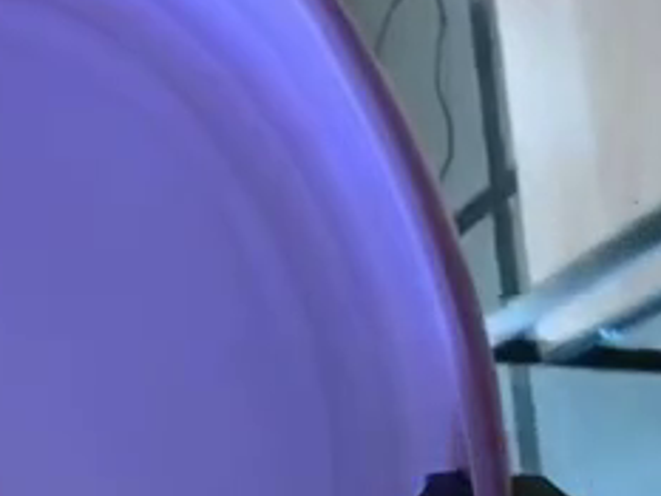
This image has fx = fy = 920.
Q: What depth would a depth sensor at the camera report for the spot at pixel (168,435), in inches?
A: 5.6 inches
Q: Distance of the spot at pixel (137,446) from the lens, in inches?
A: 5.7 inches
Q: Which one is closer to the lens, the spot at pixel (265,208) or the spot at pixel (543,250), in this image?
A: The spot at pixel (265,208)
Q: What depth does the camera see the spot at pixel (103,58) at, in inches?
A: 5.4 inches
